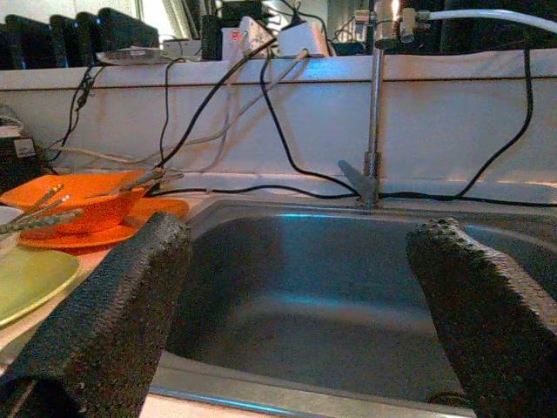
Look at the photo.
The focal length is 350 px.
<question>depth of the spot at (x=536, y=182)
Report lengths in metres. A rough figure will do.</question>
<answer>about 0.54 m</answer>
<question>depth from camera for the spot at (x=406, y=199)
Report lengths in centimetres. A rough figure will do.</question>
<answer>about 58 cm</answer>
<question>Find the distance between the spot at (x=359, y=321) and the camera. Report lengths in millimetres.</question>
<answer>about 530 mm</answer>
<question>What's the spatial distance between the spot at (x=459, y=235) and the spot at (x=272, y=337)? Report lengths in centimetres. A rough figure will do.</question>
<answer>about 47 cm</answer>
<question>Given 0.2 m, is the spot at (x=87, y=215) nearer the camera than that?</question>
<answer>no</answer>
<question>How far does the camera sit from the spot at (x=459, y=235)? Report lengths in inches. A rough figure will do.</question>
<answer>about 3 in</answer>
